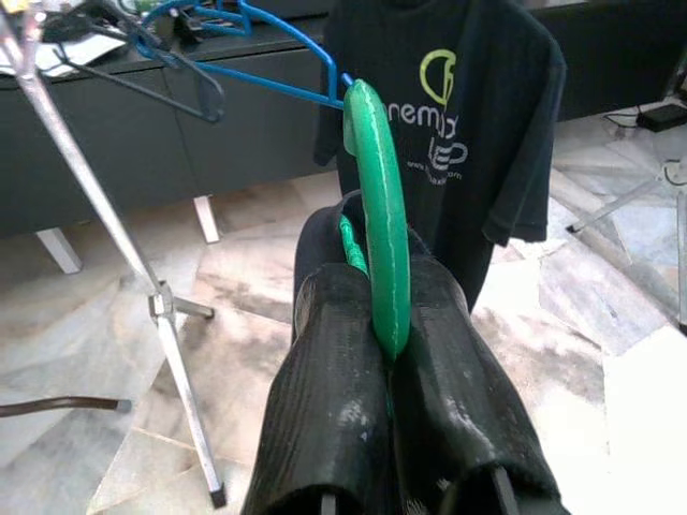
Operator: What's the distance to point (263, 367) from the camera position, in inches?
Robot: 39 in
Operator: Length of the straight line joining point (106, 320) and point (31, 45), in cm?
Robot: 81 cm
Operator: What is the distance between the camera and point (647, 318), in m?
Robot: 1.04 m
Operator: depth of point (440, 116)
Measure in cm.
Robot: 59 cm
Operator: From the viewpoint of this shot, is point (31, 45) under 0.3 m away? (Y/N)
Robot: N
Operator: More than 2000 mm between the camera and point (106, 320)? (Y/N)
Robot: N
